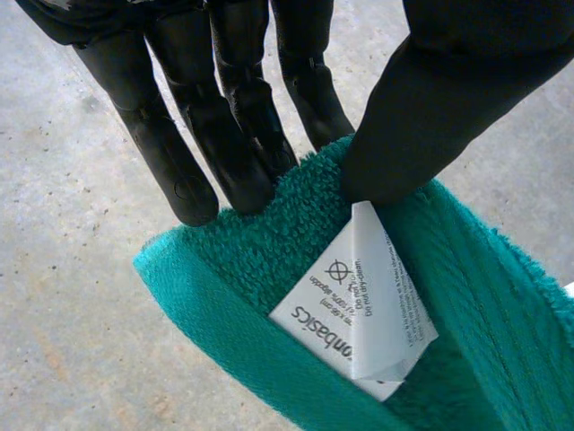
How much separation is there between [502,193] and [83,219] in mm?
1045

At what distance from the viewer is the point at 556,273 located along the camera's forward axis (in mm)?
906

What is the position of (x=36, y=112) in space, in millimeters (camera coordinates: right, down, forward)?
(-556, -234, 771)

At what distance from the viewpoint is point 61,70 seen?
2.688ft

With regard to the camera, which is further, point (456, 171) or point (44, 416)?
point (456, 171)

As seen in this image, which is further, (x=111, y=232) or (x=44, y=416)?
(x=111, y=232)

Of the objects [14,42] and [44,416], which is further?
[14,42]

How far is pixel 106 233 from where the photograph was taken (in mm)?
713

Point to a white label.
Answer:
[360,310]

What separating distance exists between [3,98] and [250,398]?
2.709ft

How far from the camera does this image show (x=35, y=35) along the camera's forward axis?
83.6cm

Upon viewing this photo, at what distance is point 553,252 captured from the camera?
0.930 metres

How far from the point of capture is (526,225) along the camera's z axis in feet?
3.094

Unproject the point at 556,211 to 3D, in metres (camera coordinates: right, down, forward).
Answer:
(0.757, -0.020, 0.983)

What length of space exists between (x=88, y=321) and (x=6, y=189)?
1.054 feet

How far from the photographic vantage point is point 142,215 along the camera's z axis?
74.0 centimetres

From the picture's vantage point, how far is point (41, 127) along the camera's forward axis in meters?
0.762

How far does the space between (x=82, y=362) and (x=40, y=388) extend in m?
0.071
